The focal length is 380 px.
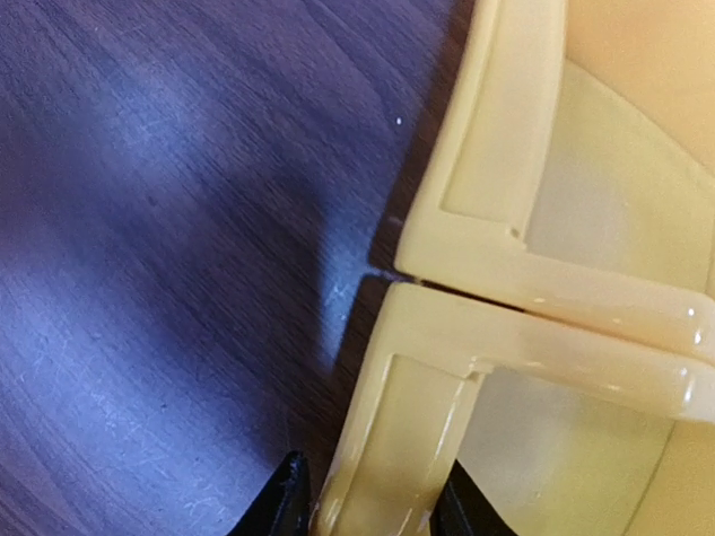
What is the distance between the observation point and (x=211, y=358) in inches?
4.23

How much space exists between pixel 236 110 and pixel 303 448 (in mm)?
109

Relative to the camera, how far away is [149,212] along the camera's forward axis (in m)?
0.106

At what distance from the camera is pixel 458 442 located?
0.071 m

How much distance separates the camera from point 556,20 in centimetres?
8.1

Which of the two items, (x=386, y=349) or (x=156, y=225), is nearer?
(x=386, y=349)

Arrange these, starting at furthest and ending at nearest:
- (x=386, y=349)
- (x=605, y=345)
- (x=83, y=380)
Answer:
(x=83, y=380) → (x=386, y=349) → (x=605, y=345)

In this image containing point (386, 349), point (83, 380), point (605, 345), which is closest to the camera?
point (605, 345)

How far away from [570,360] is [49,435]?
159mm

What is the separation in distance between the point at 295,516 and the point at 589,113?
0.164m

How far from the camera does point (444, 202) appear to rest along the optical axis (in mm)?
79

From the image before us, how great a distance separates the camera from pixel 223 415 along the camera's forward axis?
107 mm

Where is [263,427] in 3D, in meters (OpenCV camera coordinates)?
(-0.029, 0.049, 0.109)

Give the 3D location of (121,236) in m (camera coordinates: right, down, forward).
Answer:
(-0.074, -0.010, 0.104)

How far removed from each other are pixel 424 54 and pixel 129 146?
0.344 ft

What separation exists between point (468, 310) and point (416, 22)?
0.109 meters

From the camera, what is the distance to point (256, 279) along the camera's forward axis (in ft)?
0.362

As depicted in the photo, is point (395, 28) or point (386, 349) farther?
point (395, 28)

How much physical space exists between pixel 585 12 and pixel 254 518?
7.28 inches

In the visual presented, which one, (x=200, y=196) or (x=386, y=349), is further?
(x=200, y=196)

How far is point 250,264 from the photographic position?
110 millimetres

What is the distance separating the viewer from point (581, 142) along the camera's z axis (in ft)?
0.400

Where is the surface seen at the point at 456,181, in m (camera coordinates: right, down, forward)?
(0.021, -0.019, 0.079)
